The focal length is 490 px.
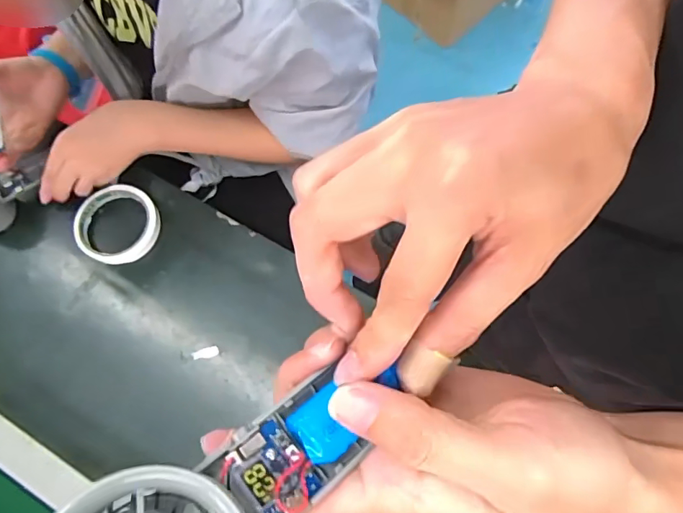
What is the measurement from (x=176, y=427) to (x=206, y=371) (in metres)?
0.06

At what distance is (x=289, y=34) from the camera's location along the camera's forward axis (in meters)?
0.42

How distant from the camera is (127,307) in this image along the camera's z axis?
0.54 m

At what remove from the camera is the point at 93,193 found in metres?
0.56

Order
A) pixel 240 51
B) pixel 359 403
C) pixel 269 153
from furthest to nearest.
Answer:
pixel 269 153, pixel 240 51, pixel 359 403

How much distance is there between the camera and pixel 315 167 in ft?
0.56

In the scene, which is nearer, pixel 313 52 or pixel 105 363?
pixel 313 52

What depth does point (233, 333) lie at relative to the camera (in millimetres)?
530

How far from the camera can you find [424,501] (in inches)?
6.02

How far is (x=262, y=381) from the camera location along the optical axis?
510 mm

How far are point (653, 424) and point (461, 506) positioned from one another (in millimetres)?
116

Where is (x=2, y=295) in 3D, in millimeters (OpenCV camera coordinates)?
(-373, 42, 534)

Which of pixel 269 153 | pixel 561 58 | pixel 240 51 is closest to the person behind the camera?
pixel 561 58

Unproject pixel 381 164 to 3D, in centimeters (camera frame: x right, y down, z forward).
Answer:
(1.3, -2.9, 15.5)

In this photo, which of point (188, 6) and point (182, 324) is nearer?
point (188, 6)

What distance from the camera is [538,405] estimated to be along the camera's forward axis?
160mm

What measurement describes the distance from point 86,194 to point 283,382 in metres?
0.48

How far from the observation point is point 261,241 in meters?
0.56

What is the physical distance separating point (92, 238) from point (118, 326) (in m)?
0.12

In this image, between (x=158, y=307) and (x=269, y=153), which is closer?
(x=158, y=307)

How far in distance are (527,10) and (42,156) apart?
1538mm

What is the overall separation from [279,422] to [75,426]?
0.43 metres

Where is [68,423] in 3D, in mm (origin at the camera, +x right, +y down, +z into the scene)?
(-281, 172, 500)
